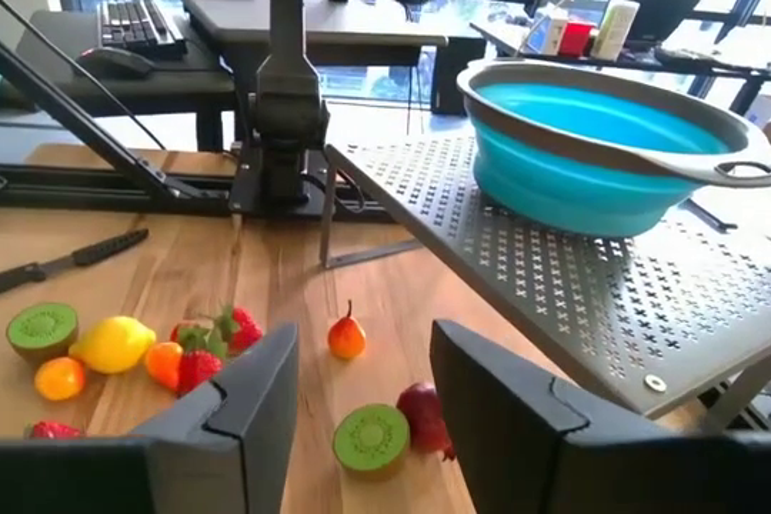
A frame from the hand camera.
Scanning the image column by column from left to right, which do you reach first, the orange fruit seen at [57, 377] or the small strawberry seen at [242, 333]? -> the orange fruit
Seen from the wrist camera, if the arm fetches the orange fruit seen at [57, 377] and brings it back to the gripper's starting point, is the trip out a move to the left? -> yes
